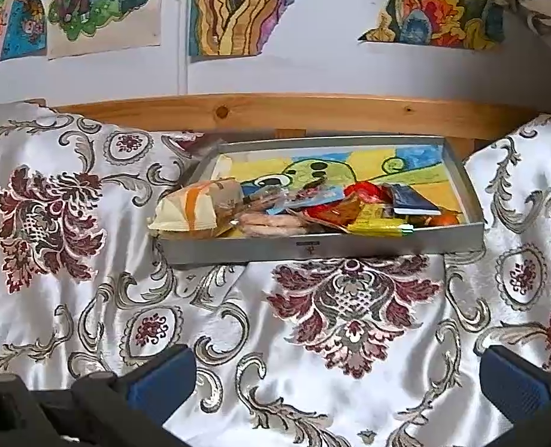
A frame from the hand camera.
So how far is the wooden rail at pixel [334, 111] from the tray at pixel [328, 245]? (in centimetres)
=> 27.7
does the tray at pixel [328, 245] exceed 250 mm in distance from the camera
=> yes
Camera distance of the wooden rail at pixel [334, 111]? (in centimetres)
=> 64.6
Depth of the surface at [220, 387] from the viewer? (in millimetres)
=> 348
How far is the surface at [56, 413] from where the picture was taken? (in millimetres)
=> 78
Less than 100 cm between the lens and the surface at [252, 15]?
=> yes
